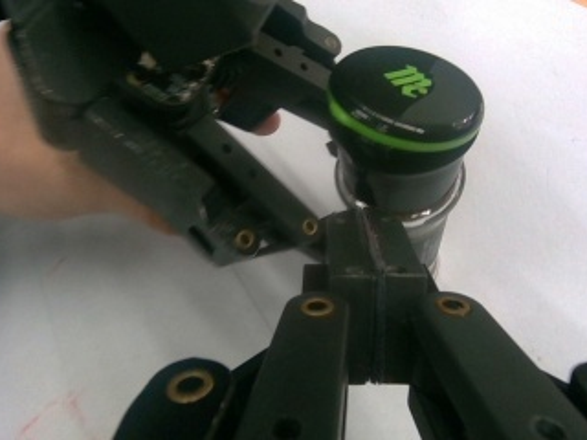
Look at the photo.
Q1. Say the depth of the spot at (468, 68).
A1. Roughly 25.0 centimetres

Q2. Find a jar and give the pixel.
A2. (435, 230)

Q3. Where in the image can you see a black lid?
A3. (406, 101)

